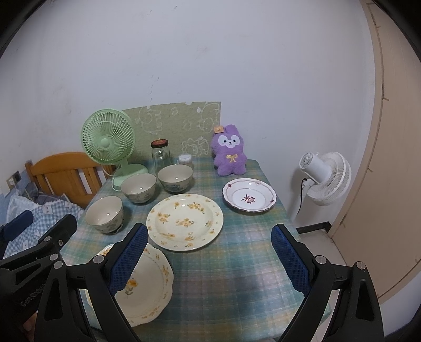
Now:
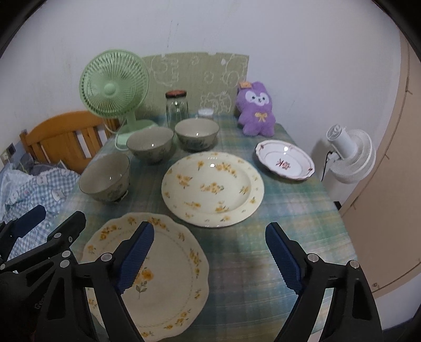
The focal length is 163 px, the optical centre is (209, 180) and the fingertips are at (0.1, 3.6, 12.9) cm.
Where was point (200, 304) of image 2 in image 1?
[166, 302]
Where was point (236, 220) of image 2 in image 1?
[196, 246]
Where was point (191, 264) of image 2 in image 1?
[163, 276]
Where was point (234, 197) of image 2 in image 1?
[200, 229]
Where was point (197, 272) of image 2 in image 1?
[166, 281]
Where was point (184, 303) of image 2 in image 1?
[156, 301]
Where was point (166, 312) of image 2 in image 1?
[144, 308]
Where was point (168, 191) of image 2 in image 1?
[150, 225]
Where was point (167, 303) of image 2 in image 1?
[145, 302]
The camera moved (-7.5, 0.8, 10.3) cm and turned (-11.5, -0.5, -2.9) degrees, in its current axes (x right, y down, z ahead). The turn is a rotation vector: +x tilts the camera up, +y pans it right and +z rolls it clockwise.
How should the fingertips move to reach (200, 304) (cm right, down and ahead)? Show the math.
Match in image 1: (166, 302)
Lens distortion: too large to triangulate
Estimated depth: about 16.3 cm
Right of the camera: about -1.1 cm
Down from the camera: about 15.8 cm
From the fingertips = (right, down, depth) - fingertips = (-1.1, 15.8, 16.3) - (0.1, 3.6, 12.9) = (-1.2, 12.2, 3.4) cm
Between the fingers? no
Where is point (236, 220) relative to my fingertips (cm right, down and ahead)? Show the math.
Match in image 1: (196, 246)
Lens distortion: too large to triangulate
Estimated depth: about 25.9 cm
Right of the camera: about 4.5 cm
Down from the camera: about 6.6 cm
From the fingertips = (right, down, depth) - fingertips = (4.5, 6.6, 25.9) - (0.1, 3.6, 12.9) = (4.4, 3.0, 13.0) cm
Between the fingers? no
